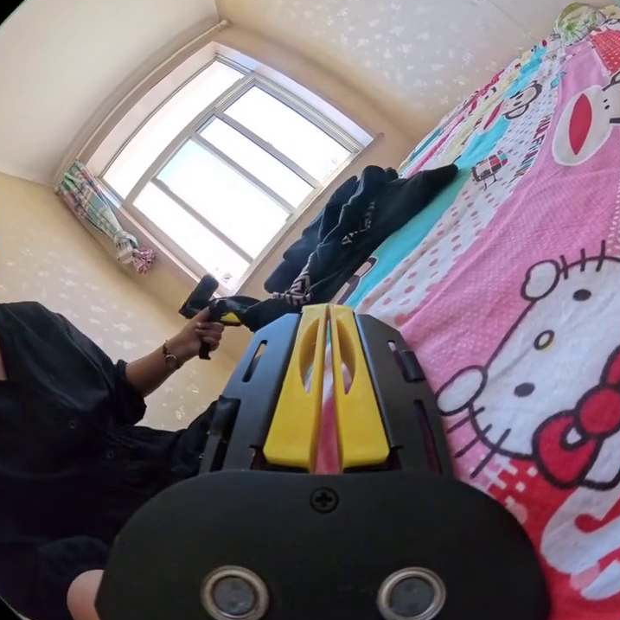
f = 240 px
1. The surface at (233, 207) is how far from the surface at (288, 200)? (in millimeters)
about 463 mm
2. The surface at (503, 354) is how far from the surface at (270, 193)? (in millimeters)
about 2065 mm
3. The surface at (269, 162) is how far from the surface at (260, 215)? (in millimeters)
about 484 mm
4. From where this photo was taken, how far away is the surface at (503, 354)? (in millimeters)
about 68 mm
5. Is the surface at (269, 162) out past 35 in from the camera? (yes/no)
yes
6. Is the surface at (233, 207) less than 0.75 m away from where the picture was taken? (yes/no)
no
